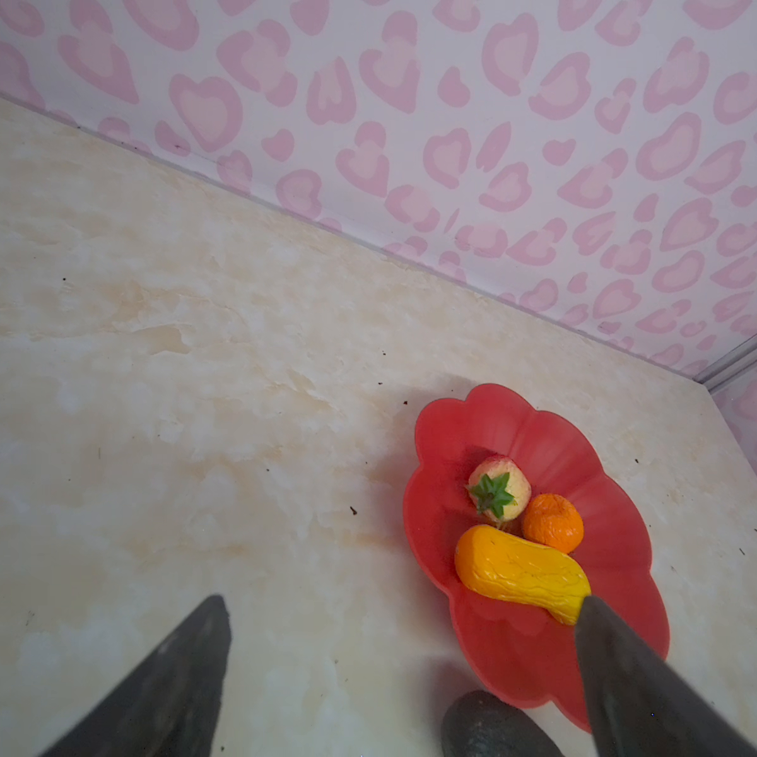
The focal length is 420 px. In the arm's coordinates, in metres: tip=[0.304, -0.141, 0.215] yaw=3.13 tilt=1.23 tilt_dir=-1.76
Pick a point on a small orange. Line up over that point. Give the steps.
Small orange: pixel (551, 516)
Spot straight below the gripper: (228, 718)
Gap right in the picture ~ 0.226 m
Gap up in the picture ~ 0.134 m
Picture right, in the arm's axes = (cos(yaw), sin(yaw)) = (cos(3.13), sin(3.13)) = (-1.000, 0.012)
Picture up, in the arm's axes = (-sin(yaw), cos(yaw)) = (-0.012, -1.000)
Move = gap right * picture right + gap up * picture up = 0.226 * (-1.000, 0.012) + 0.134 * (-0.012, -1.000) = (-0.228, -0.131) m
Goal = tip + move = (0.304, -0.141) + (-0.228, -0.131) = (0.076, -0.272) m
Length of the move = sqrt((-0.228)**2 + (-0.131)**2) = 0.263 m
Already lined up (within 0.02 m)? 0.263 >= 0.02, so no
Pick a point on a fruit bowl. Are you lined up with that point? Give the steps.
Fruit bowl: pixel (517, 645)
Spot straight below the gripper: (228, 718)
Gap right in the picture ~ 0.197 m
Gap up in the picture ~ 0.046 m
Picture right, in the arm's axes = (cos(yaw), sin(yaw)) = (cos(3.13), sin(3.13)) = (-1.000, 0.012)
Picture up, in the arm's axes = (-sin(yaw), cos(yaw)) = (-0.012, -1.000)
Move = gap right * picture right + gap up * picture up = 0.197 * (-1.000, 0.012) + 0.046 * (-0.012, -1.000) = (-0.198, -0.044) m
Goal = tip + move = (0.304, -0.141) + (-0.198, -0.044) = (0.106, -0.185) m
Length of the move = sqrt((-0.198)**2 + (-0.044)**2) = 0.203 m
Lined up (within 0.02 m)? 0.203 >= 0.02, so no
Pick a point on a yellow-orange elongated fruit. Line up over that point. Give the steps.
Yellow-orange elongated fruit: pixel (509, 569)
Spot straight below the gripper: (228, 718)
Gap right in the picture ~ 0.171 m
Gap up in the picture ~ 0.084 m
Picture right, in the arm's axes = (cos(yaw), sin(yaw)) = (cos(3.13), sin(3.13)) = (-1.000, 0.012)
Picture up, in the arm's axes = (-sin(yaw), cos(yaw)) = (-0.012, -1.000)
Move = gap right * picture right + gap up * picture up = 0.171 * (-1.000, 0.012) + 0.084 * (-0.012, -1.000) = (-0.172, -0.082) m
Goal = tip + move = (0.304, -0.141) + (-0.172, -0.082) = (0.132, -0.223) m
Length of the move = sqrt((-0.172)**2 + (-0.082)**2) = 0.191 m
Already lined up (within 0.02 m)? 0.191 >= 0.02, so no
